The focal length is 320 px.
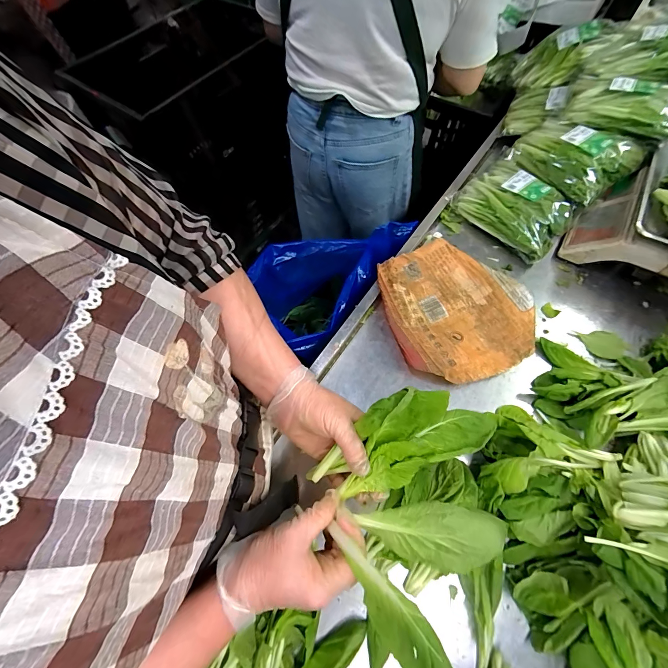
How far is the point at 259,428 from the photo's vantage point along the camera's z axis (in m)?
0.38

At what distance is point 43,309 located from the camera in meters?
0.16

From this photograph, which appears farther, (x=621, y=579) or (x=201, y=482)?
(x=621, y=579)

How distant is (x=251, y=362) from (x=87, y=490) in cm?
19.2

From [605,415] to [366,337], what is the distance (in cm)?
35.4

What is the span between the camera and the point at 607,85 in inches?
22.60

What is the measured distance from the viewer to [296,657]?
393 millimetres

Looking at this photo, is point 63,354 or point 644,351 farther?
point 644,351

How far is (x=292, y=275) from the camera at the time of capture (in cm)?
70.8

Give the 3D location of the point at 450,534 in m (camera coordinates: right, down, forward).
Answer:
(0.111, 0.188, 0.303)

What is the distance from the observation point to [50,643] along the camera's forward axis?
15.4 centimetres

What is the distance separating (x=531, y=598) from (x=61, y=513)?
47.4cm

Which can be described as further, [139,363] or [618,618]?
[618,618]

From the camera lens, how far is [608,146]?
55.4 centimetres

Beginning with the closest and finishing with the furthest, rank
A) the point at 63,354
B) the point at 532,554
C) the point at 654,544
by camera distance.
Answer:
the point at 63,354 < the point at 654,544 < the point at 532,554

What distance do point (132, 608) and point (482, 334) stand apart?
0.54m

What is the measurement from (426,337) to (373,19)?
0.54 m

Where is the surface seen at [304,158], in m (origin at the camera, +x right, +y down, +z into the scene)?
(-0.070, -0.436, 0.772)

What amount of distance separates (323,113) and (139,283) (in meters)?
0.67

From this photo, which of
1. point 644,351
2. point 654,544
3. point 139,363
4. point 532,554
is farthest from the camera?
point 644,351

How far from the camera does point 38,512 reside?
158mm

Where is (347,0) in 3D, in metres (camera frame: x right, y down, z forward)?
(0.023, -0.555, 0.508)

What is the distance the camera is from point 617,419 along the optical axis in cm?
43.0
